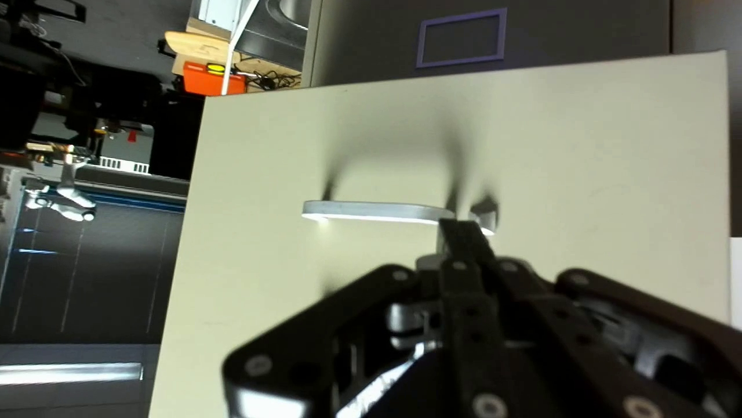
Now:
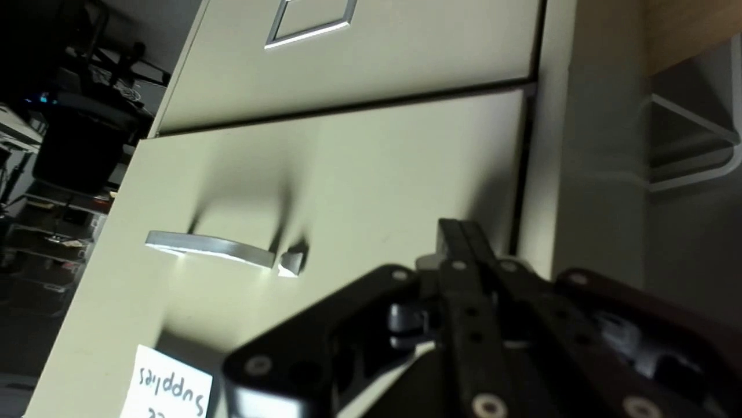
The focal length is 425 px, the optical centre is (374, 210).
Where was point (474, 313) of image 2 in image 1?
on the gripper
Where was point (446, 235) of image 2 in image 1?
on the gripper
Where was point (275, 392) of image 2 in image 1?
on the gripper
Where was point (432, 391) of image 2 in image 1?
on the gripper
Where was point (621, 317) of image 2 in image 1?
on the gripper
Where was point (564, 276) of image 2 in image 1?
on the gripper
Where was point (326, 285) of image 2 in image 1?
[534, 250]
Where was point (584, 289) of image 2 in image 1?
on the gripper
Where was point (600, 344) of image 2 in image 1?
on the gripper
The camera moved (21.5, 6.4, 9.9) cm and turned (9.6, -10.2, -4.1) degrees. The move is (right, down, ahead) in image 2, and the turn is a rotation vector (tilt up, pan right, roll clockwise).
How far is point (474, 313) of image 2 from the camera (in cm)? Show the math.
In image 1: it moves with the camera, so can't triangulate
Depth by eye: about 9.7 cm
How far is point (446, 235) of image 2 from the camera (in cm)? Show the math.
In image 1: it moves with the camera, so can't triangulate
Depth by eye: about 15.2 cm
